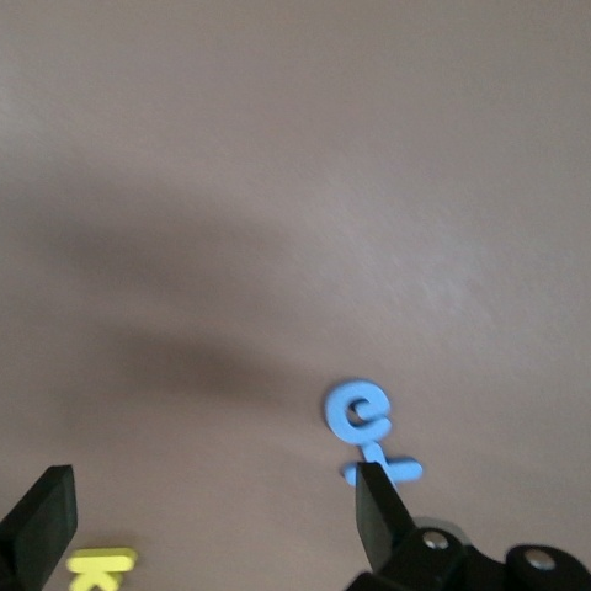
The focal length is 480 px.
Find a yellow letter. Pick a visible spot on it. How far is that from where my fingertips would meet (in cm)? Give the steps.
Where the fingertips would meet: at (216, 470), depth ≈ 16.4 cm
Yellow letter: at (101, 563), depth ≈ 25.7 cm
Forward = object depth − fingertip depth = 25.7 − 16.4 = 9.3 cm
Right of the fingertips ≈ -6.8 cm
Down from the fingertips ≈ 8.5 cm
Straight-line distance = √(forward² + right² + down²) = √(9.3² + (-6.8)² + 8.5²) = 14.3 cm
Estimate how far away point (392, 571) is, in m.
0.093
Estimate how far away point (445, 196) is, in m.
0.236
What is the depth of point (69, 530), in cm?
14.3
